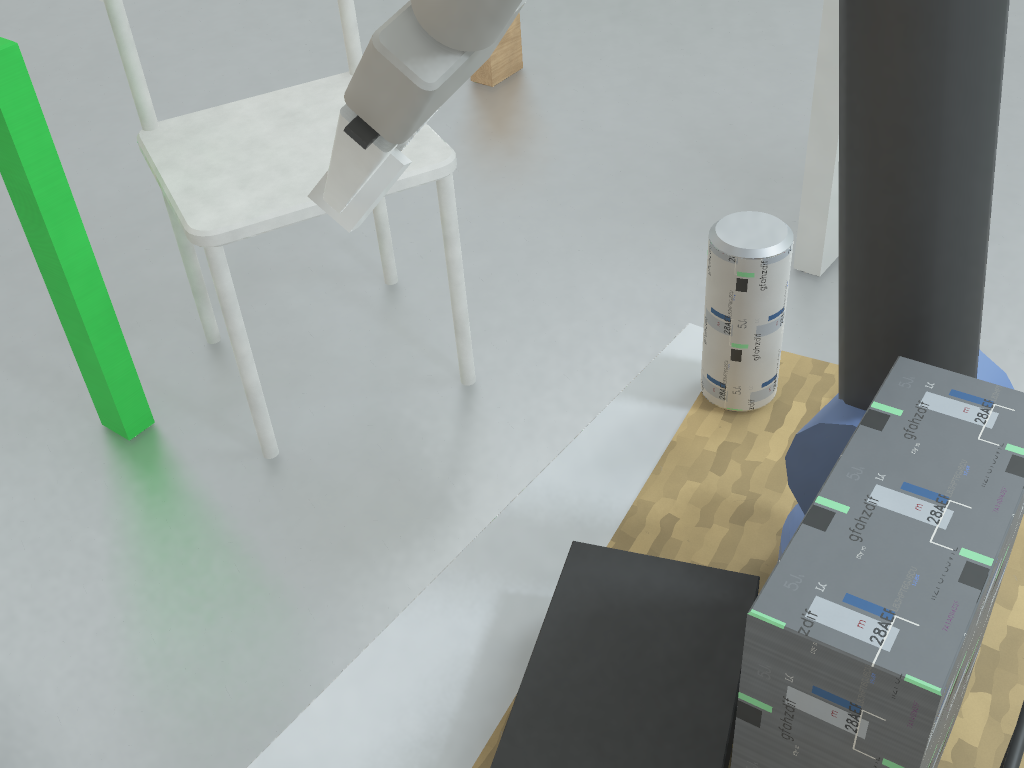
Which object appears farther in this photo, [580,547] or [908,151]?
[580,547]

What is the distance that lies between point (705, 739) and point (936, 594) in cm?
18.3

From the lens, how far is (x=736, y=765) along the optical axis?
1.436ft

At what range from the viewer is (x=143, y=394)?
1977 millimetres

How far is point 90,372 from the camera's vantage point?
6.304 feet

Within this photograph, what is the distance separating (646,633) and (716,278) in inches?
9.77

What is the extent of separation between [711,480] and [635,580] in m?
0.146

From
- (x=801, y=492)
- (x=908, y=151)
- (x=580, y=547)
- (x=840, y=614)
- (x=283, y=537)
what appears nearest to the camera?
(x=840, y=614)

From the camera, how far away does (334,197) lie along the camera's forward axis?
0.770 meters

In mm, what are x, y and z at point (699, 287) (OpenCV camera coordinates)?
(376, -193, 2238)

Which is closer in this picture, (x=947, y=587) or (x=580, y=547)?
(x=947, y=587)

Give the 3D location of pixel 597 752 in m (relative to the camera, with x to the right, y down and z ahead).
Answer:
(0.040, 0.173, 0.525)

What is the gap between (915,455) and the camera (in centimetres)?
43.1

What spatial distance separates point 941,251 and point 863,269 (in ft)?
0.114

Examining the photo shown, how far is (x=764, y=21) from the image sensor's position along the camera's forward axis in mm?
3228

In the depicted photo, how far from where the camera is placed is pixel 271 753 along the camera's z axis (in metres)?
0.595

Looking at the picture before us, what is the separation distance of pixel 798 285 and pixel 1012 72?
1.145 m

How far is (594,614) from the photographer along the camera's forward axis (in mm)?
587

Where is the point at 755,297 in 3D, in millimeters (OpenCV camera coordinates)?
(154, -55, 709)

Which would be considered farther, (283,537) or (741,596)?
(283,537)

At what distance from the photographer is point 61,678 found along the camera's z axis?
5.261 ft

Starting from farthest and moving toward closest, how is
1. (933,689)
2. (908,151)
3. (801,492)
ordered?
(801,492)
(908,151)
(933,689)

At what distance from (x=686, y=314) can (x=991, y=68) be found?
68.33 inches
